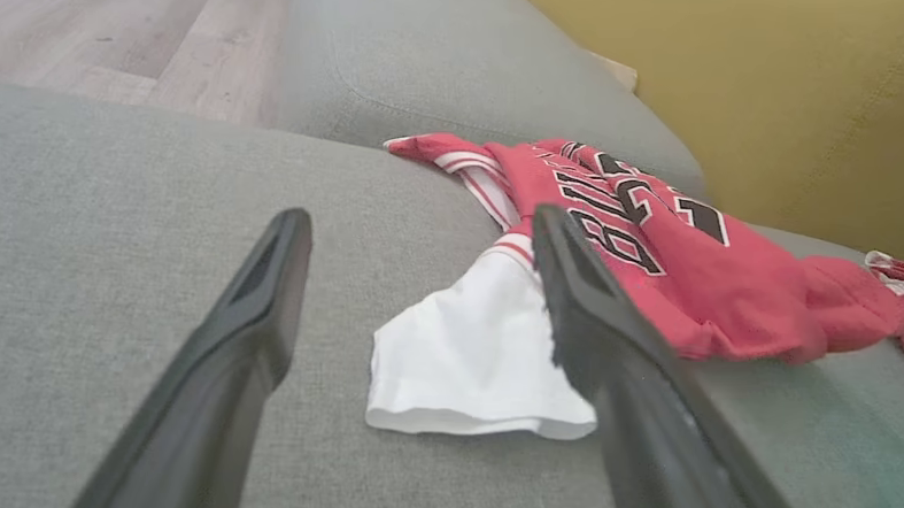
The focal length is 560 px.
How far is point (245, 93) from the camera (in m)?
1.262
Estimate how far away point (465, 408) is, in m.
0.226
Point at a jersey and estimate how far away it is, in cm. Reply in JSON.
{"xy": [741, 303], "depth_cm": 30.0}
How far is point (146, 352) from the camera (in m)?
0.216
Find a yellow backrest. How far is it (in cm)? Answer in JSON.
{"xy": [843, 66], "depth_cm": 68.0}
